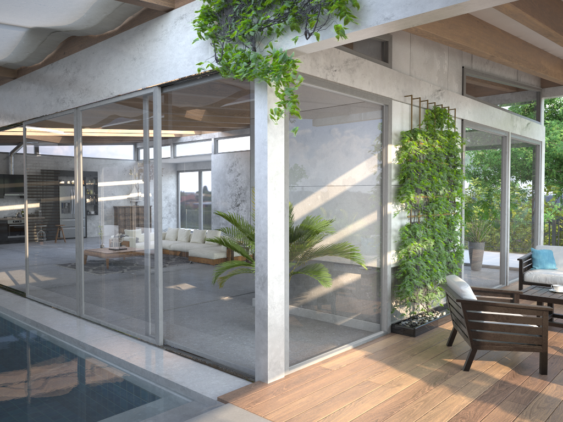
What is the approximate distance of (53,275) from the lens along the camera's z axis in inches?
273

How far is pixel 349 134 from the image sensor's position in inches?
195

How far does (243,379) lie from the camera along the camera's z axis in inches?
167

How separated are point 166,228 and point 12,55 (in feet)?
12.3

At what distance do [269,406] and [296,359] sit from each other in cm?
84

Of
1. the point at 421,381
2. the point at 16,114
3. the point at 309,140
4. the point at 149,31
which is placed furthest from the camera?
the point at 16,114

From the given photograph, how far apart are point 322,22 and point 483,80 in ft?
16.2

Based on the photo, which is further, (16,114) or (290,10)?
(16,114)

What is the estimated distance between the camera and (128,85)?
540cm

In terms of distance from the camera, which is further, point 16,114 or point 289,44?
point 16,114

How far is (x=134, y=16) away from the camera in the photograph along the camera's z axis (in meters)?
5.33

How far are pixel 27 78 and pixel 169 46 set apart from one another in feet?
12.1

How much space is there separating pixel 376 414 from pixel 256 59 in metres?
2.92

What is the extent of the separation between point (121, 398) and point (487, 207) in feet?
20.4

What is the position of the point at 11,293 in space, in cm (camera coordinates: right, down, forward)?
(-439, 135, 793)

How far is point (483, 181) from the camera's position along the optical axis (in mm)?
7656

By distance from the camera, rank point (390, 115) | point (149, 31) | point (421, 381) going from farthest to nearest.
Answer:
point (390, 115) → point (149, 31) → point (421, 381)

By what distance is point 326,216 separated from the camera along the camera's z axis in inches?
185

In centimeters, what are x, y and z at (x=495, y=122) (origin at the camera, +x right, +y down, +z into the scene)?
(343, -142, 784)

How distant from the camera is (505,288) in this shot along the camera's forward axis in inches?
324

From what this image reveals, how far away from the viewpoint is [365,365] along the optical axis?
177 inches

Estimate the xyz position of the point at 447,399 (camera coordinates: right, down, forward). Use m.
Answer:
(1.27, 1.45, 3.75)

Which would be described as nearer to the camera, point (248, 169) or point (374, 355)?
point (248, 169)
